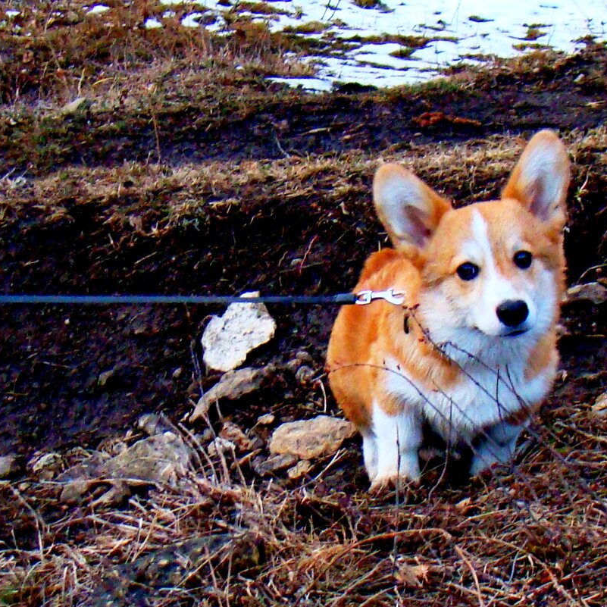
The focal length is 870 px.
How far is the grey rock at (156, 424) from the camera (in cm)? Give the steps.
Edge pixels: (137, 427), (172, 427)
Real size: about 13.3 cm
Apparent size = 172 - 137 = 35 px
Depth = focal length * real size / apparent size = 870 * 13.3 / 35 = 330.6 cm
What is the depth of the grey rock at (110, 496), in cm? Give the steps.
Edge pixels: (121, 480), (95, 506)
Real size: about 12.0 cm
Apparent size = sqrt((121 - 95)^2 + (506 - 480)^2) = 37 px
Depth = focal length * real size / apparent size = 870 * 12.0 / 37 = 282.2 cm
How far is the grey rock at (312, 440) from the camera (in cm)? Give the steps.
Edge pixels: (268, 446), (355, 429)
Real size: about 31.5 cm
Apparent size = sqrt((355 - 268)^2 + (446 - 429)^2) = 89 px
Depth = focal length * real size / apparent size = 870 * 31.5 / 89 = 307.9 cm
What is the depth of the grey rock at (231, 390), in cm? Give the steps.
Edge pixels: (195, 406), (273, 366)
Real size: about 33.8 cm
Apparent size = sqrt((273 - 195)^2 + (406 - 366)^2) = 88 px
Depth = focal length * real size / apparent size = 870 * 33.8 / 88 = 334.2 cm
